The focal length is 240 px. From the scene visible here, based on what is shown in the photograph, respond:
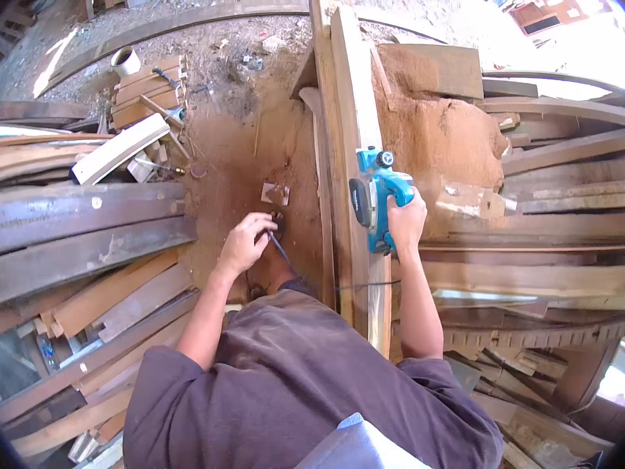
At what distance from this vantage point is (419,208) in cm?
45.4

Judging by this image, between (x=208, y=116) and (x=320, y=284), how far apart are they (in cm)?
117.4

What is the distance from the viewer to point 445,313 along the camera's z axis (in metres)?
1.16

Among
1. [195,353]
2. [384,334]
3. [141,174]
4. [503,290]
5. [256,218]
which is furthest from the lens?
[141,174]

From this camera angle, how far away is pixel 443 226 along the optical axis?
40.65 inches

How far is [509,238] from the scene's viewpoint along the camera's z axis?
0.81 metres

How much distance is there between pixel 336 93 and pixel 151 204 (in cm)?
92.8

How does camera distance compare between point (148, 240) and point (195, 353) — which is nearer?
point (195, 353)

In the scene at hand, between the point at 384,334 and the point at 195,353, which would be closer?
the point at 195,353

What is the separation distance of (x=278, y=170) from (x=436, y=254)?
952 millimetres

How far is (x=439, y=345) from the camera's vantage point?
40.1 centimetres

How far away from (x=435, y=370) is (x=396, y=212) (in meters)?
0.31

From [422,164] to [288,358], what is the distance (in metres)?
1.03

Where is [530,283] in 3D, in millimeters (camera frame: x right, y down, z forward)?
(986, 233, 734)

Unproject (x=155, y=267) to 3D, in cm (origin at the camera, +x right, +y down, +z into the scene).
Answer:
(-76.5, 16.9, 99.0)

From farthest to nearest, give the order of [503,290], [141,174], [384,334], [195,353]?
[141,174] → [503,290] → [384,334] → [195,353]

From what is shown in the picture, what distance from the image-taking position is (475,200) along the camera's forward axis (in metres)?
0.90

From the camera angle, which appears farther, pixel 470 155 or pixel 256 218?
pixel 470 155

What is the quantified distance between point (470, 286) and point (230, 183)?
53.25 inches

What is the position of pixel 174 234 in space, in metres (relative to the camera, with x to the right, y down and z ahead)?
(-0.678, 0.005, 1.048)

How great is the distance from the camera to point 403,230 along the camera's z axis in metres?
0.45

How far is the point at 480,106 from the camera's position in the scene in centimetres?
94.6

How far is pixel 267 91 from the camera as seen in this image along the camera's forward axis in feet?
3.99
